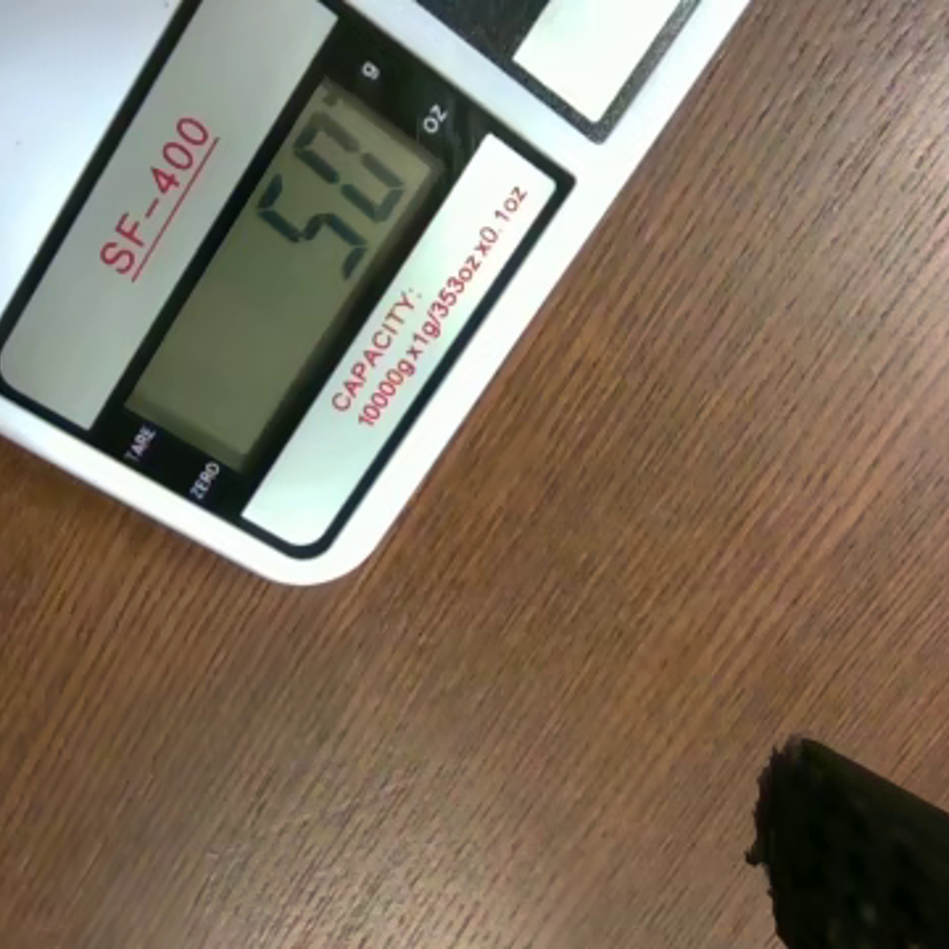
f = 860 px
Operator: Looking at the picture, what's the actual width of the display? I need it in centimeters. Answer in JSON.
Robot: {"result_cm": 2.0}
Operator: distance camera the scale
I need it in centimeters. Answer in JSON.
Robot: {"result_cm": 11.5}
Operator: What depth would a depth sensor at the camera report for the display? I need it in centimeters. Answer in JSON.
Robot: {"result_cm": 11.6}
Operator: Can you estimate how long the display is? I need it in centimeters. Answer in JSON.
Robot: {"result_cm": 5.1}
